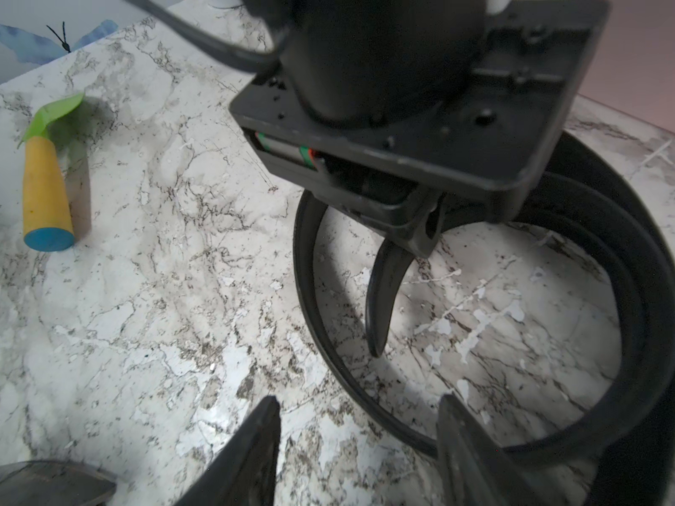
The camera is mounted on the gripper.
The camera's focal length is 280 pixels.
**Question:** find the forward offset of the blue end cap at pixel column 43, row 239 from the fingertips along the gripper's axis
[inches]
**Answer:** The blue end cap at pixel column 43, row 239 is 4.7 in ahead.

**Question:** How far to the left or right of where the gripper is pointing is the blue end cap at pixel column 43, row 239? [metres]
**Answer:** Approximately 0.221 m left.

